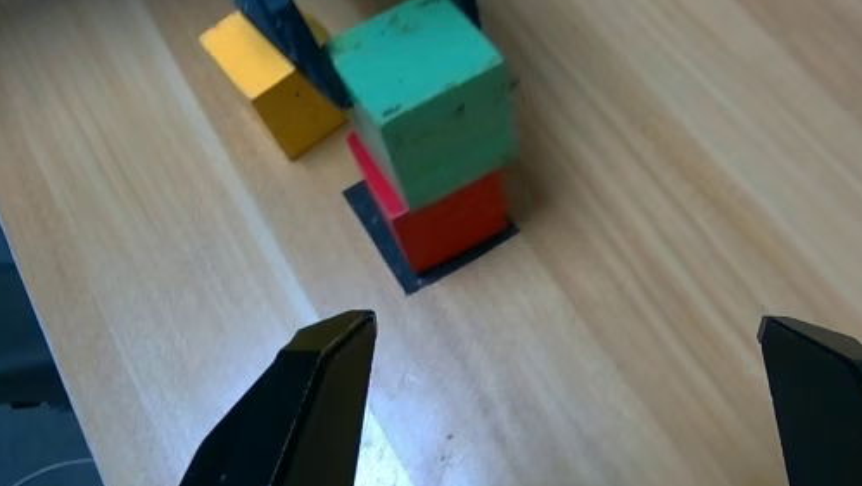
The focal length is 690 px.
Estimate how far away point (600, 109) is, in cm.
27.7
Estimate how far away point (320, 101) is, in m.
0.263
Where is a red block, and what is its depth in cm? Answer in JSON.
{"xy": [434, 234], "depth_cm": 23.5}
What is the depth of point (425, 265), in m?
0.248
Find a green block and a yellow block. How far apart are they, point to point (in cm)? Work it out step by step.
Green block: pixel (425, 78), depth ≈ 18.5 cm
Yellow block: pixel (299, 115), depth ≈ 26.1 cm
Difference in the image plane ≈ 5.9 cm
Depth difference = 26.1 − 18.5 = 7.6 cm
Straight-line distance = √(difference in the image plane² + depth difference²) = √(5.9² + 7.6²) = 9.6 cm
